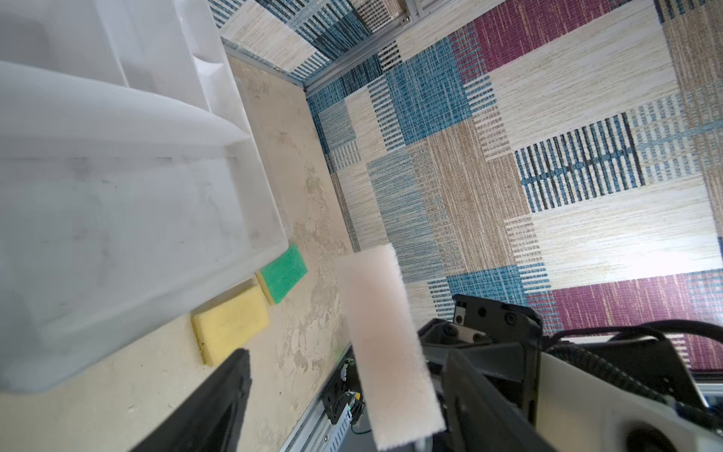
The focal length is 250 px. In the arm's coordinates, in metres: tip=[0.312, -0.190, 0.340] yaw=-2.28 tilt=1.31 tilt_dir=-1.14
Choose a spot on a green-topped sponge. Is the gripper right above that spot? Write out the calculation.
Green-topped sponge: pixel (284, 272)
Going straight down, the gripper lands at: (63, 388)
Gap right in the picture: about 0.234 m
Gap up in the picture: about 0.193 m
Picture right, in the arm's axes = (cos(yaw), sin(yaw)) = (cos(-2.28), sin(-2.28)) = (-0.651, -0.759)
Picture up, in the arm's axes = (-sin(yaw), cos(yaw)) = (0.759, -0.651)
Move = gap right * picture right + gap up * picture up = 0.234 * (-0.651, -0.759) + 0.193 * (0.759, -0.651) = (-0.006, -0.303) m
Goal = tip + move = (0.312, -0.190) + (-0.006, -0.303) = (0.306, -0.493) m
Distance to move = sqrt((-0.006)^2 + (-0.303)^2) = 0.303 m
Lined up (within 0.02 m)? 0.303 >= 0.02, so no
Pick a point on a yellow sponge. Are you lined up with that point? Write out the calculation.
Yellow sponge: pixel (229, 324)
Going straight down, the gripper lands at: (63, 388)
Gap right in the picture: about 0.142 m
Gap up in the picture: about 0.081 m
Picture right, in the arm's axes = (cos(yaw), sin(yaw)) = (cos(-2.28), sin(-2.28)) = (-0.651, -0.759)
Picture up, in the arm's axes = (-sin(yaw), cos(yaw)) = (0.759, -0.651)
Move = gap right * picture right + gap up * picture up = 0.142 * (-0.651, -0.759) + 0.081 * (0.759, -0.651) = (-0.031, -0.161) m
Goal = tip + move = (0.312, -0.190) + (-0.031, -0.161) = (0.281, -0.351) m
Distance to move = sqrt((-0.031)^2 + (-0.161)^2) = 0.164 m
Lined up (within 0.02 m)? 0.164 >= 0.02, so no
